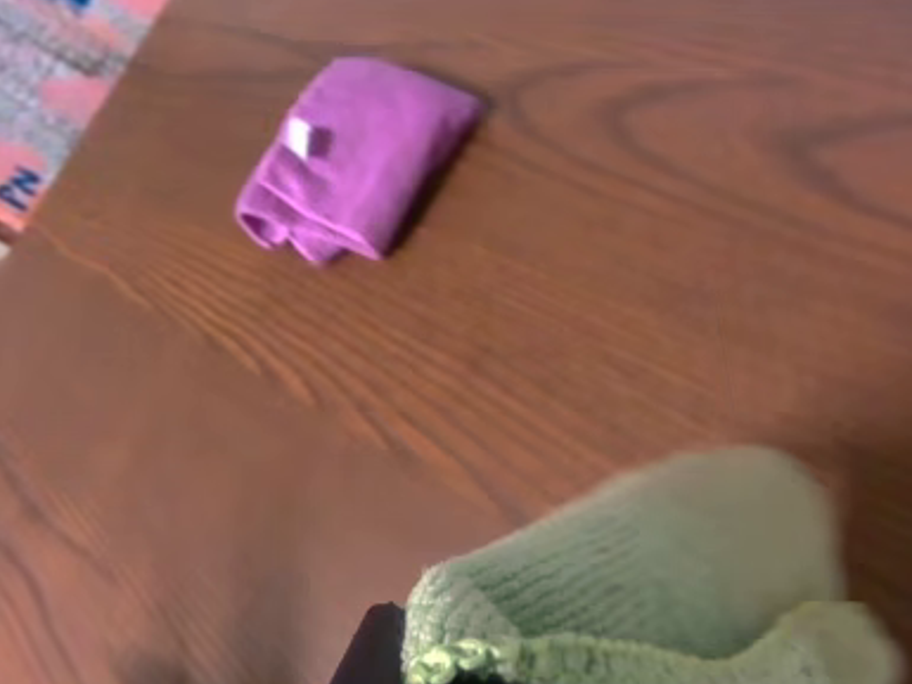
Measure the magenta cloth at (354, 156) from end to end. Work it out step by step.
Actual size ≈ 14.5 cm
Edge pixels: (294, 246), (412, 72)
Size in pixels = sqrt((412 - 294)^2 + (246 - 72)^2) = 210 px
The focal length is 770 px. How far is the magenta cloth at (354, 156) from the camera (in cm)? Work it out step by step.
Depth = focal length * actual size / size in pixels = 770 * 14.5 / 210 = 53.2 cm
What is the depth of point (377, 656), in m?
0.077
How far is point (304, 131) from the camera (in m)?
0.527
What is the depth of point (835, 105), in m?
0.395
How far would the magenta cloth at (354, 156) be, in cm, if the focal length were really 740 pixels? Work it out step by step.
Depth = focal length * actual size / size in pixels = 740 * 14.5 / 210 = 51.1 cm
